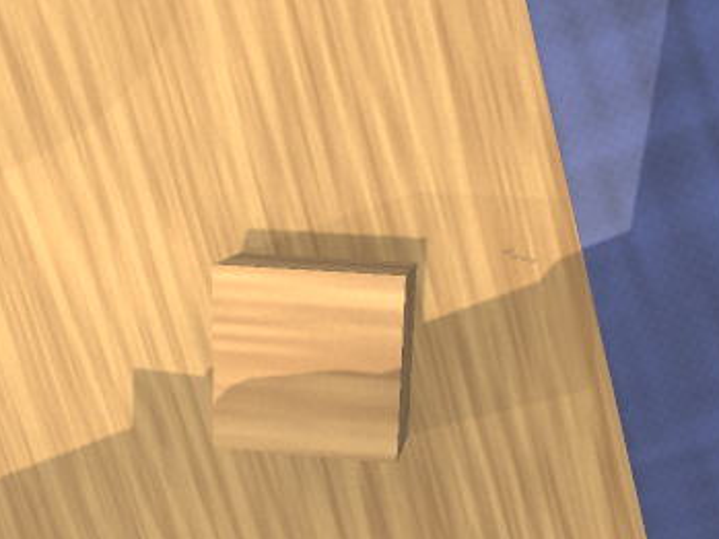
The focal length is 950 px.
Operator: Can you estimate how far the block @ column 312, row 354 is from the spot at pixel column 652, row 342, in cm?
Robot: About 6.3 cm, straight-line.
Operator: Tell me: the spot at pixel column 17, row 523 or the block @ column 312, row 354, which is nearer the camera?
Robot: That's the block @ column 312, row 354.
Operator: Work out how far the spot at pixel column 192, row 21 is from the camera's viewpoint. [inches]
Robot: About 7.1 in.
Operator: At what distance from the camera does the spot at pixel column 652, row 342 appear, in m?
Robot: 0.174 m.
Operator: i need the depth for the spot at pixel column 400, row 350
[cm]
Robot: It's about 16.4 cm away.
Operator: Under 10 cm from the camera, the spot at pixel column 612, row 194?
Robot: no
